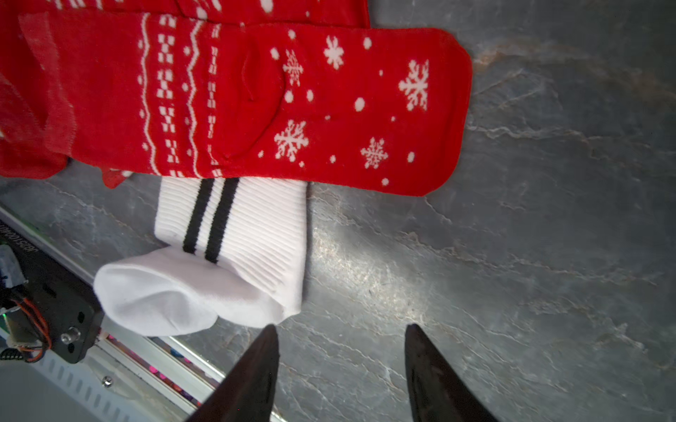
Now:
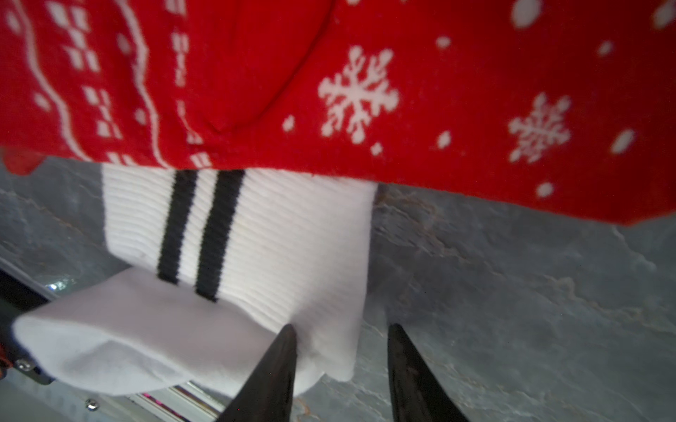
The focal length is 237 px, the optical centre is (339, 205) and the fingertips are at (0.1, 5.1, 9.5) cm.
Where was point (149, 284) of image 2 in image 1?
[176, 255]
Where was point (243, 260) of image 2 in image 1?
[235, 231]
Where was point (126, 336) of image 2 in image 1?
[166, 274]
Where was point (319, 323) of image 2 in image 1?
[278, 275]
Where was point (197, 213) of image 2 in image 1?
[211, 205]
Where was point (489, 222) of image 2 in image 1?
[367, 203]
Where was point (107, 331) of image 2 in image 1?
[155, 270]
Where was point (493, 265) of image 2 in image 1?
[374, 228]
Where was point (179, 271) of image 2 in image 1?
[197, 243]
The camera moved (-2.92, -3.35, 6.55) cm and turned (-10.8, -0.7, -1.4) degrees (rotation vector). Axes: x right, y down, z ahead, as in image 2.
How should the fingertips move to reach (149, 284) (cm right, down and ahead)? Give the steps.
Match in image 1: (176, 255)
Lens distortion: small
Without the rotation = (176, 255) rotated by (10.8, 0.7, 1.4) degrees = (183, 206)
Disparity in y = 206 - 284 = -78 px
Pixels from centre = 206 - 205 = 1 px
Depth = (focal length · move down - pixels from centre · move ahead) / disparity = (237 · (-3.35) - 1 · 6.55) / (-78) = (-793.95 - 6.55) / (-78) = -800.5 / (-78) = 10.3 cm
Right of the camera ≈ -8.3 cm
Down from the camera ≈ 3.2 cm
From the fingertips = (right, down, depth) - fingertips = (-8.3, 3.2, 10.3) - (0.1, 5.1, 9.5) = (-8.4, -1.9, 0.8) cm
Is that point where the fingertips would close? no
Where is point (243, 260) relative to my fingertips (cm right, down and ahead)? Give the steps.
Match in image 1: (235, 231)
Lens distortion: small
Without the rotation = (235, 231) rotated by (10.8, 0.7, 1.4) degrees = (239, 184)
Disparity in y = 184 - 260 = -76 px
Pixels from centre = 184 - 205 = -21 px
Depth = (focal length · move down - pixels from centre · move ahead) / disparity = (237 · (-3.35) - (-21) · 6.55) / (-76) = (-793.95 - (-137.55)) / (-76) = -656.4 / (-76) = 8.6 cm
Right of the camera = (x - centre x) · depth / focal length = (243 - 339) · 8.6 / 237 = -3.5 cm
Down from the camera = (y - centre y) · depth / focal length = (260 - 205) · 8.6 / 237 = 2.0 cm
From the fingertips = (right, down, depth) - fingertips = (-3.5, 2.0, 8.6) - (0.1, 5.1, 9.5) = (-3.6, -3.1, -0.9) cm
Is that point where the fingertips would close? no
